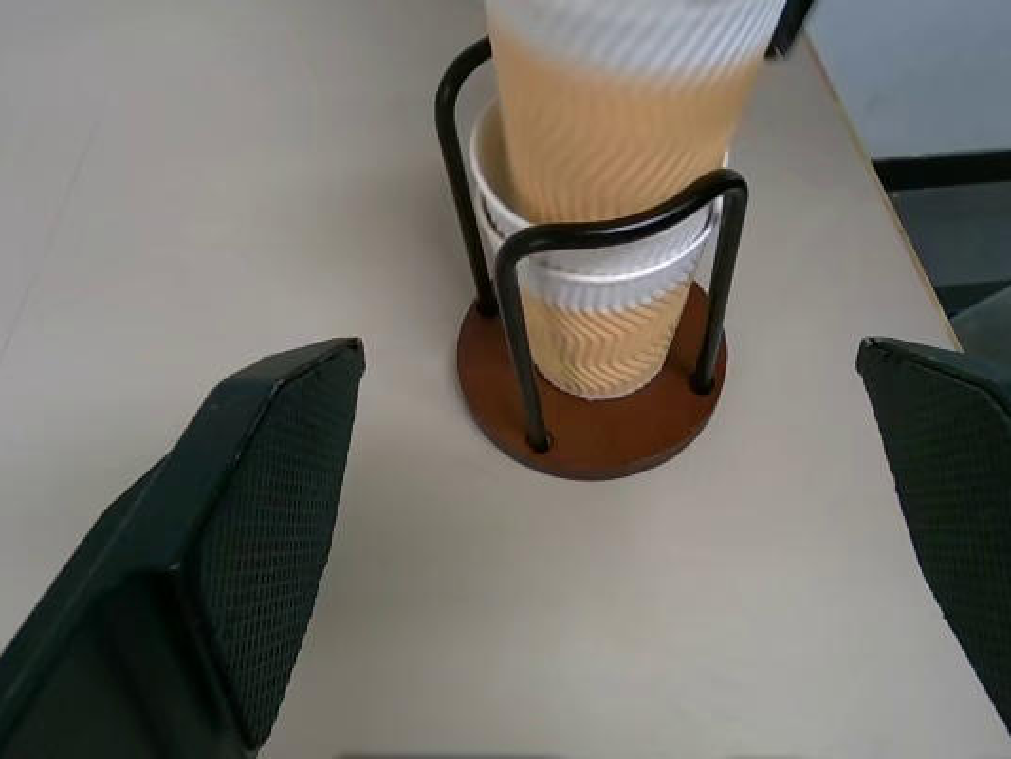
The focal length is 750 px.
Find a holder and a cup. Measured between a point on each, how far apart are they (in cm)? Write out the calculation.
Holder: pixel (594, 441), depth ~ 26.3 cm
Cup: pixel (628, 55), depth ~ 14.5 cm
Offset across the image ~ 9.7 cm
Depth offset = 26.3 - 14.5 = 11.8 cm
Straight-line distance = sqrt(offset across the image**2 + depth offset**2) = sqrt(9.7**2 + 11.8**2) = 15.3 cm
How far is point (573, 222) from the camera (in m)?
0.18
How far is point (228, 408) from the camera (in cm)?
7.5
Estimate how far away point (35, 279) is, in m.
0.34
